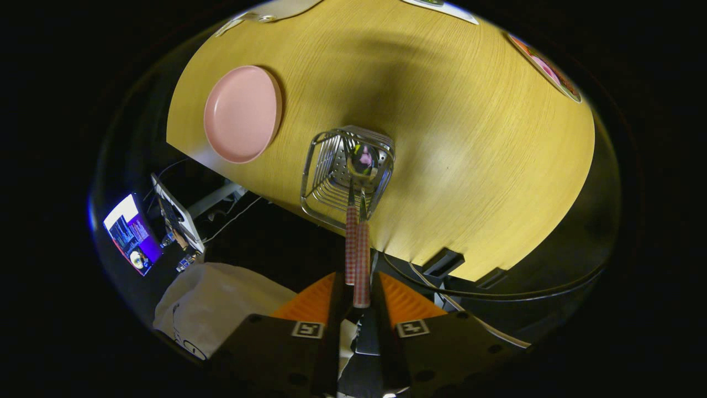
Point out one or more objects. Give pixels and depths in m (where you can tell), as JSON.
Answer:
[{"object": "plate", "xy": [243, 113], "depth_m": 0.225}, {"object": "table", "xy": [469, 138], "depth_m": 0.186}, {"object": "spoon", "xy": [362, 166]}, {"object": "holder", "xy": [320, 182]}]

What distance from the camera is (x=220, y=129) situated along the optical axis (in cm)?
24.7

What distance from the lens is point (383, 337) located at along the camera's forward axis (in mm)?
60

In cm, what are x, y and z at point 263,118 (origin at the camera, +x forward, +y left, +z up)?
(22.6, 14.9, 16.0)

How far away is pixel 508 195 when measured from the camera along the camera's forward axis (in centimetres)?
21.1

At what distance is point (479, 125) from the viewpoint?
0.172 m

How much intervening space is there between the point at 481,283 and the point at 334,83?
528mm

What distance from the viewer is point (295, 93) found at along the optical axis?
199mm

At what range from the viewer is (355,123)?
21.1cm

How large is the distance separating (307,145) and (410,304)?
0.252m

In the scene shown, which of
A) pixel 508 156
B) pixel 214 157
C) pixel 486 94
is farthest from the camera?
pixel 214 157

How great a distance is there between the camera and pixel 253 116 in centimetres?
22.7

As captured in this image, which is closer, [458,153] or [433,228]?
[458,153]

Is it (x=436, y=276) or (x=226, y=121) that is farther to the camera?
(x=436, y=276)

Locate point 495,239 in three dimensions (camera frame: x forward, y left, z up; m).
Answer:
(0.260, -0.256, -0.071)

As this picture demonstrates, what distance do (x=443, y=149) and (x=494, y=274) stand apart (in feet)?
1.115

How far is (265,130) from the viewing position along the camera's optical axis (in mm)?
237

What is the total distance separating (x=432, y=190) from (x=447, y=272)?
20.4 centimetres
